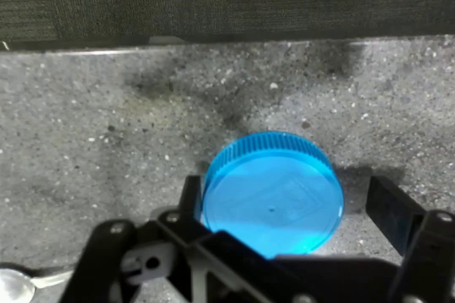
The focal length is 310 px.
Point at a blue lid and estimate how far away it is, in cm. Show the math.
Location: (273, 195)
Endpoints: (211, 161), (339, 224)
Size in pixels = √((339 - 211)² + (224 - 161)²) = 143 px
Actual size ≈ 7.0 cm
Depth = focal length · actual size / size in pixels = 310 · 7.0 / 143 = 15.2 cm
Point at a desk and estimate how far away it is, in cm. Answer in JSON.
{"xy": [58, 139], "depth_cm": 16.2}
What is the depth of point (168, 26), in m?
1.041
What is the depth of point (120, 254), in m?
0.094
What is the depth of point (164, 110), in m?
0.154
